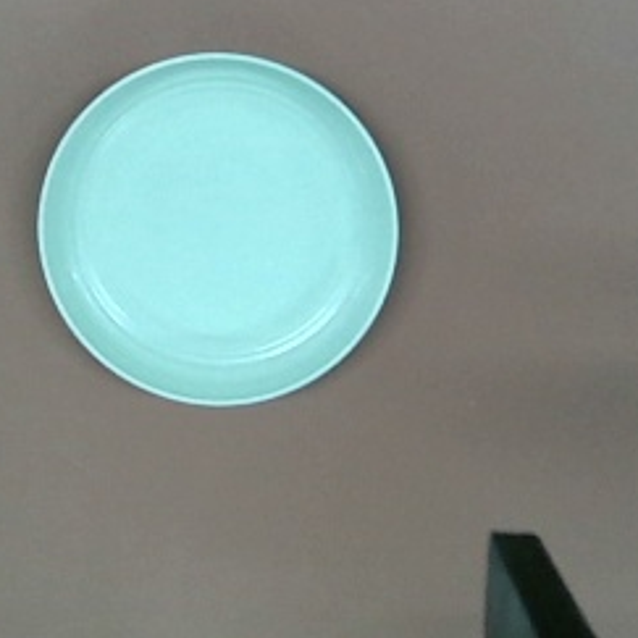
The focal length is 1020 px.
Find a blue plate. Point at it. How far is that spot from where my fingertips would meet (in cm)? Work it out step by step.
Where the fingertips would meet: at (196, 552), depth ≈ 16.4 cm
Blue plate: at (219, 203), depth ≈ 57.8 cm
Ahead = object depth - fingertip depth = 57.8 - 16.4 = 41.4 cm
Right of the fingertips ≈ -1.4 cm
Down from the fingertips ≈ -4.8 cm
Straight-line distance = sqrt(ahead^2 + right^2 + down^2) = sqrt(41.4^2 + (-1.4)^2 + (-4.8)^2) = 41.7 cm
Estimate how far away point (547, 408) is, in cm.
59.8
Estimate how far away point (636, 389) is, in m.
0.595
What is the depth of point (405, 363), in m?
0.596
